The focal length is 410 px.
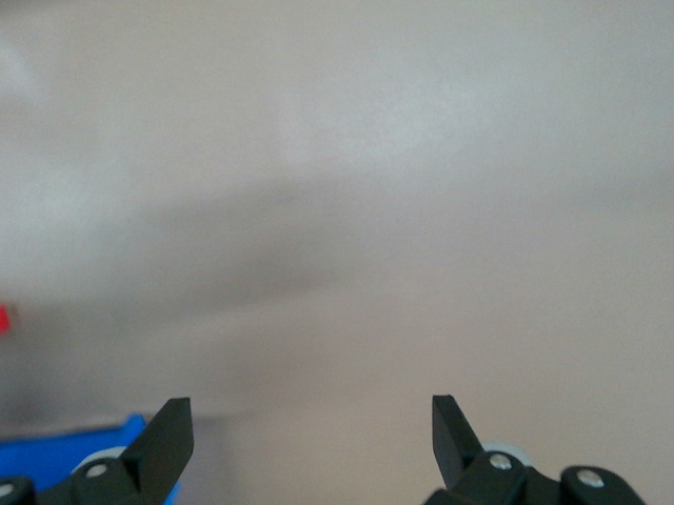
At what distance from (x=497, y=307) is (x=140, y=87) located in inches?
21.34

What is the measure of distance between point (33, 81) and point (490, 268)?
0.624m

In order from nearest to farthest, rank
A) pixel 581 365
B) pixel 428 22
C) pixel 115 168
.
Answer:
1. pixel 428 22
2. pixel 115 168
3. pixel 581 365

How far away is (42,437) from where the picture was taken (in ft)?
2.017

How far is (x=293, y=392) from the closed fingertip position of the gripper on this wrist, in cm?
45.5

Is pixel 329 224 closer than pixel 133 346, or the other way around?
pixel 329 224

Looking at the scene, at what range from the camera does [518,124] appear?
0.502 m

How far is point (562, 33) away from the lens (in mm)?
477

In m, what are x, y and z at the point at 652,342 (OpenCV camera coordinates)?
(0.441, 0.125, 0.569)

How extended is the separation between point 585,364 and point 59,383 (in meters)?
0.763

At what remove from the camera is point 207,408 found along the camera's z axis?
60.0 cm

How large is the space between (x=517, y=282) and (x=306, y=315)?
0.290m

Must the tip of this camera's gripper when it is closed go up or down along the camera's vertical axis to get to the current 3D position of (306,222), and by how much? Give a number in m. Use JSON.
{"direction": "up", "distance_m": 0.101}

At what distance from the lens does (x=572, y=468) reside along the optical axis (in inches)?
3.92

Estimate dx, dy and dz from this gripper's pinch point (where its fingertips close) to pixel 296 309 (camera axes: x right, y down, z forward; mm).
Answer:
(-49, 17, 398)

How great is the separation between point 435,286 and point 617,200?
25.8 centimetres

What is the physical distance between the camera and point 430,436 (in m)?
0.607

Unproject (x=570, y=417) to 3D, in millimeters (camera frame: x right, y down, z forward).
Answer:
(341, 242, 597)

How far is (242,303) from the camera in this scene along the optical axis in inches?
22.08

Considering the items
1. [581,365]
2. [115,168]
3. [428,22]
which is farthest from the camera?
[581,365]

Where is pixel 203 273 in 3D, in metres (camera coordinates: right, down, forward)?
(-0.184, 0.026, 0.551)

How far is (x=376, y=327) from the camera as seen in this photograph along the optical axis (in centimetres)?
56.7

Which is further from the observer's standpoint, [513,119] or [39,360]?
[39,360]

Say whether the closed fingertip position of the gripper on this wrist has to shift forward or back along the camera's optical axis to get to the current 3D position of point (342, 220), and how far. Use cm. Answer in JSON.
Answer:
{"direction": "forward", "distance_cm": 36.9}

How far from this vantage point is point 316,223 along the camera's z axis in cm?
53.4

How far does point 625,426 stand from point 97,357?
2.564 ft

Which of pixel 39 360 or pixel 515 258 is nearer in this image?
pixel 515 258
